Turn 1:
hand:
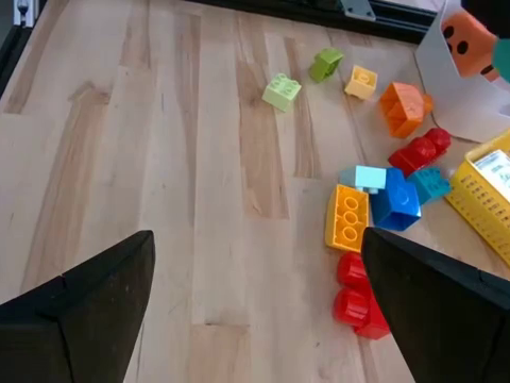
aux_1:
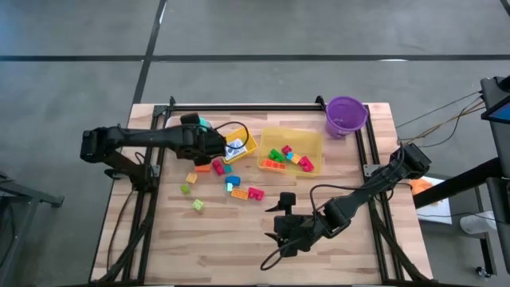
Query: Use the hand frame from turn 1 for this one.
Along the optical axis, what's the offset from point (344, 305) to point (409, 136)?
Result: The depth of point (409, 136) minus the depth of point (344, 305) comes out to 15.9 cm.
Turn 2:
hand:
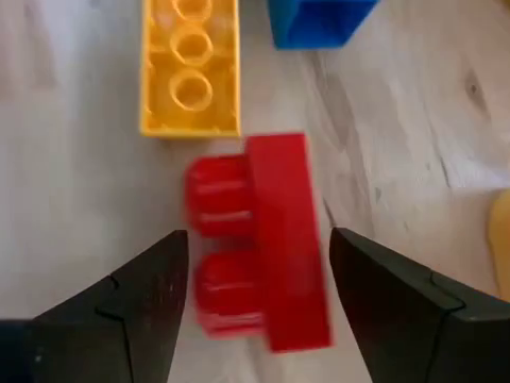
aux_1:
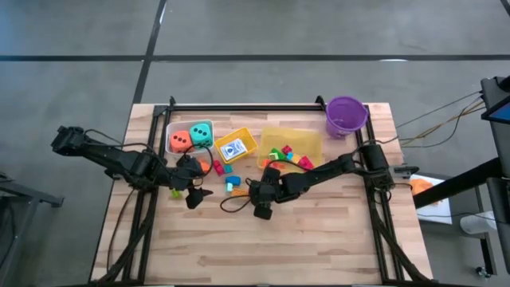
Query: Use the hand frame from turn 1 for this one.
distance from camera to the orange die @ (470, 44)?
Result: The distance from the camera to the orange die @ (470, 44) is 44.8 cm.
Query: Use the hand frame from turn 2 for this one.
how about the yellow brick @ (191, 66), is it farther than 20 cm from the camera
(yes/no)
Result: No.
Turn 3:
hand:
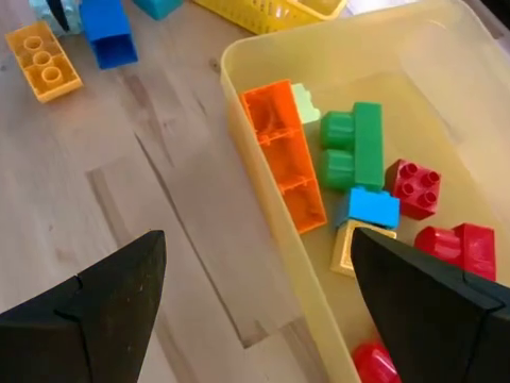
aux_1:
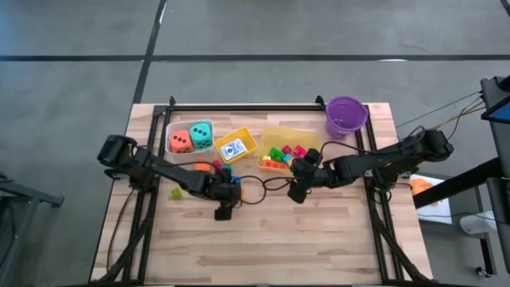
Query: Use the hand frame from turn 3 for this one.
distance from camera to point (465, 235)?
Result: The camera sees point (465, 235) at a depth of 22.6 cm.
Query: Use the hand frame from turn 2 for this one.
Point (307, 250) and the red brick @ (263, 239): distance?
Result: The vector from point (307, 250) to the red brick @ (263, 239) has a length of 1.3 cm.
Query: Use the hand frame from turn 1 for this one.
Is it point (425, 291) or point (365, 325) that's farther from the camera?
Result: Between point (425, 291) and point (365, 325), the more distant from the lens is point (365, 325).
